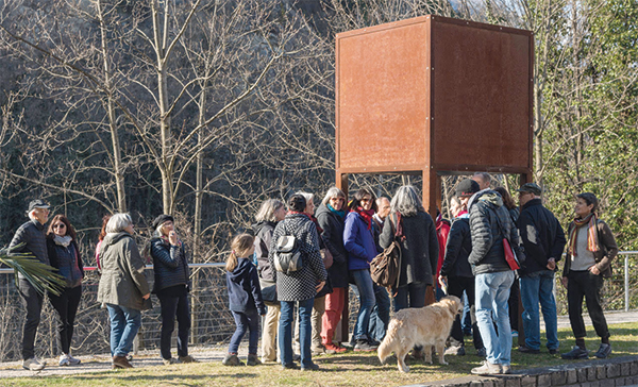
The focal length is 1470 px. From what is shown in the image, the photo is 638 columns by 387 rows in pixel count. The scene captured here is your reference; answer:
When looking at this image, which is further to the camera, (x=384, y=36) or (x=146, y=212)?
(x=146, y=212)

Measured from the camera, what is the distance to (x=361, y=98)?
60.6 ft

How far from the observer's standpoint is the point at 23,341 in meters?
16.1

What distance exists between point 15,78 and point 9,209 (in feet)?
16.0

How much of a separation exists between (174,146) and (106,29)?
3.55 meters

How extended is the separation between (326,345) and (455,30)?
158 inches

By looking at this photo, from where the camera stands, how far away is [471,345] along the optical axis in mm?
18437

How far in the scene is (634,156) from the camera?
1703 inches

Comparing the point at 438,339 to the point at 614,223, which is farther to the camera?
the point at 614,223

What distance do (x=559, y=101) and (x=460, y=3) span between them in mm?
4929

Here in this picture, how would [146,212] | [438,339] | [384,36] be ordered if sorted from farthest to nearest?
[146,212], [384,36], [438,339]

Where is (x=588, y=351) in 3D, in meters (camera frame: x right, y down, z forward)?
(3.15, 1.85, 17.22)

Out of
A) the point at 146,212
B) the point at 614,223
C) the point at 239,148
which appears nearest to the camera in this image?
the point at 614,223

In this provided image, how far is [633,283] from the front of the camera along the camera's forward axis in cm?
3241

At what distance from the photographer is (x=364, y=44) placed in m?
18.4

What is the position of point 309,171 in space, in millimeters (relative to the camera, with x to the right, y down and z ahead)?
(-346, -834, 56312)

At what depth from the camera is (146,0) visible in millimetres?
44750

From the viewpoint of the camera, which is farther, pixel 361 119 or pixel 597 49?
pixel 597 49

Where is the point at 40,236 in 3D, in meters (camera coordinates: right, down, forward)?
(-3.07, 0.48, 16.27)

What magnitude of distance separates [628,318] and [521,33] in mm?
9375

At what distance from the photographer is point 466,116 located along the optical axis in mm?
17562

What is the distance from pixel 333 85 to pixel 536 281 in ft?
100

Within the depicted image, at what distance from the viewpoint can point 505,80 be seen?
18219 mm
